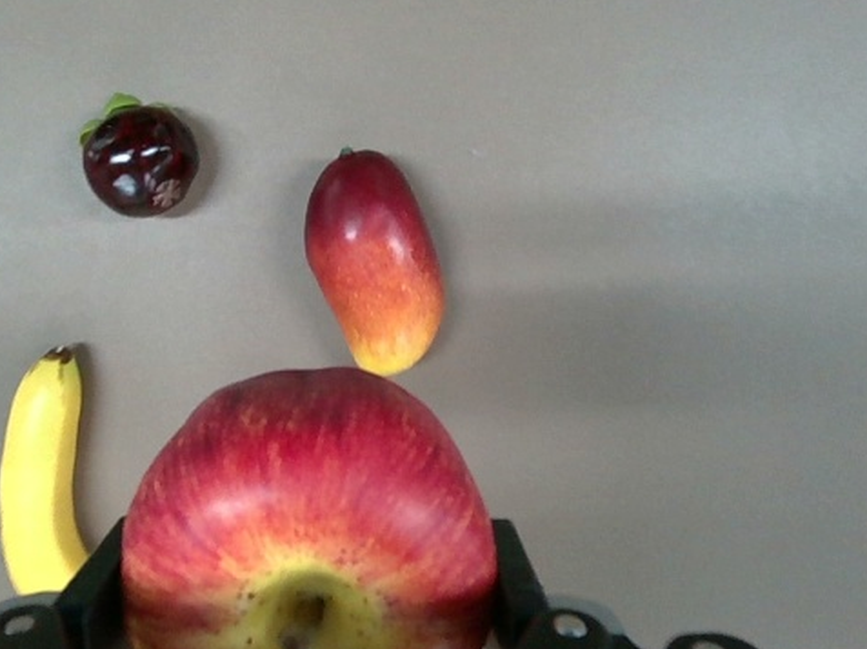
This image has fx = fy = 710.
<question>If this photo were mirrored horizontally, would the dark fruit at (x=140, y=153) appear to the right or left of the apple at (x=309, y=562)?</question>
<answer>right</answer>
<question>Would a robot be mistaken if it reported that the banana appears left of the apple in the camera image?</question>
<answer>no</answer>
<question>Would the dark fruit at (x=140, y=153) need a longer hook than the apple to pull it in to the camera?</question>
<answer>yes</answer>
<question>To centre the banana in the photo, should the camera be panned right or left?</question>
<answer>left</answer>
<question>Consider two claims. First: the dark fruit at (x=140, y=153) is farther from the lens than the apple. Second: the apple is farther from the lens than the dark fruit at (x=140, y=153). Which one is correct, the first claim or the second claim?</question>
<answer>the first claim</answer>
